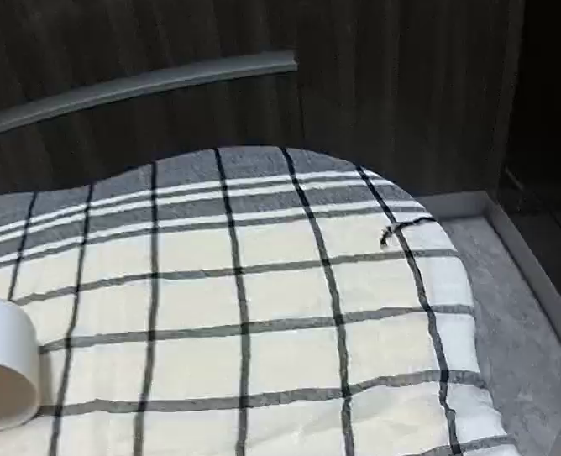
(1) Find the distance between point 466,120 and point 348,12.
A: 32.1 cm
B: 15.9 cm
Solution: A
(2) Quick one: depth of point 348,12?
A: 169.3 cm
B: 751.5 cm
C: 80.4 cm
D: 356.7 cm
Solution: C
(3) Range to point 466,120?
A: 399.2 cm
B: 154.3 cm
C: 248.2 cm
D: 95.9 cm
Solution: D
(4) In terms of depth, which comes first from the camera: point 374,254 or point 360,362?
A: point 360,362
B: point 374,254
Solution: A
(5) Which is farther from the spot the photo was taken from, point 438,39 or point 492,416?
A: point 492,416
B: point 438,39
Solution: B
